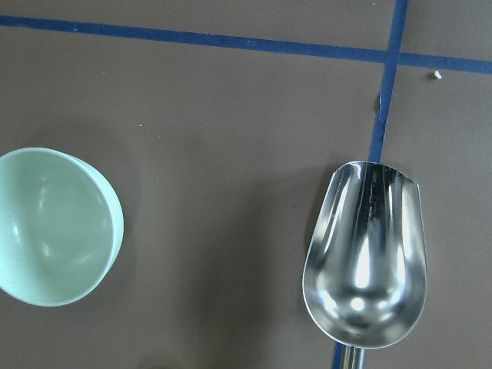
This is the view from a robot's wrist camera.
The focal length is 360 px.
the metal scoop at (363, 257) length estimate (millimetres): 155
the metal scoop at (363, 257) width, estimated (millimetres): 98
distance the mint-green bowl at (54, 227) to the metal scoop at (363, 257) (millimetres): 290
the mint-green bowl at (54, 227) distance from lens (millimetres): 347
